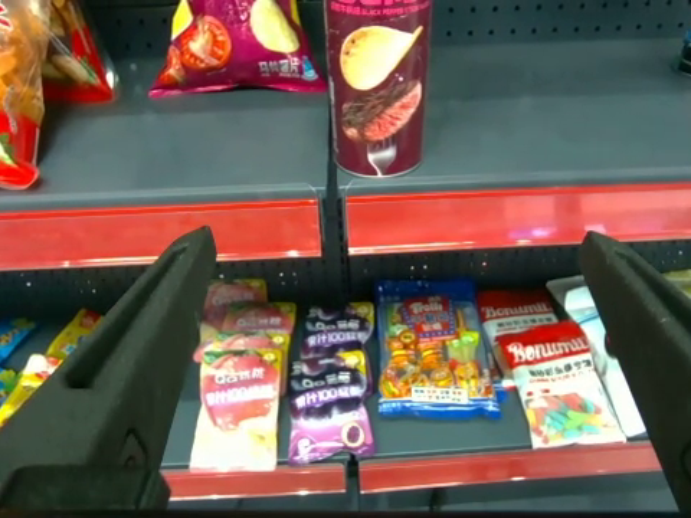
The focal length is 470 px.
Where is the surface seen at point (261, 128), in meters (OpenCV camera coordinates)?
(-0.069, -0.108, 0.399)

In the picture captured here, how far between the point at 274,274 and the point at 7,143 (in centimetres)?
45.8

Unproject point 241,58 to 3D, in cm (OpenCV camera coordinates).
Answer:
(-9.4, -18.2, 43.5)

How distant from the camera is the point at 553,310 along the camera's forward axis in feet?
2.365

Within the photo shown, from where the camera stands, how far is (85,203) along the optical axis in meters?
0.326

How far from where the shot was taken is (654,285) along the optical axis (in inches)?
3.98

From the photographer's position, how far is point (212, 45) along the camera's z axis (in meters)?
0.427

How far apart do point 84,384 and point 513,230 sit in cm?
28.9

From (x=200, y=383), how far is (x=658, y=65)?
0.664m

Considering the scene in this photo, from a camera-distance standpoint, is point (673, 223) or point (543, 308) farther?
point (543, 308)

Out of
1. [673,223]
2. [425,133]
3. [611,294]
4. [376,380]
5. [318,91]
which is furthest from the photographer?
[376,380]

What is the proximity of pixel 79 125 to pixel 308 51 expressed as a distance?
0.217m

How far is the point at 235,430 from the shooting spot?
0.610 meters

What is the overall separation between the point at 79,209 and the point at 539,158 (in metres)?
0.323

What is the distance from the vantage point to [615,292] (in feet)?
0.356

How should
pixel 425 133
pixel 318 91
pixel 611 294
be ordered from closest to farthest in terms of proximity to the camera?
pixel 611 294, pixel 425 133, pixel 318 91

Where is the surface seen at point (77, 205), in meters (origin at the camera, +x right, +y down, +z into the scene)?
(-0.181, -0.036, 0.327)

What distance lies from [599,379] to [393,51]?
0.565m

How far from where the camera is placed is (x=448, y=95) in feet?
1.443

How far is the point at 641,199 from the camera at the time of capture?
0.314 m

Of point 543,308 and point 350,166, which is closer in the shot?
point 350,166

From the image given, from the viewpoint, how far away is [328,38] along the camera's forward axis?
292 millimetres

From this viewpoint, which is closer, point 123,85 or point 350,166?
point 350,166
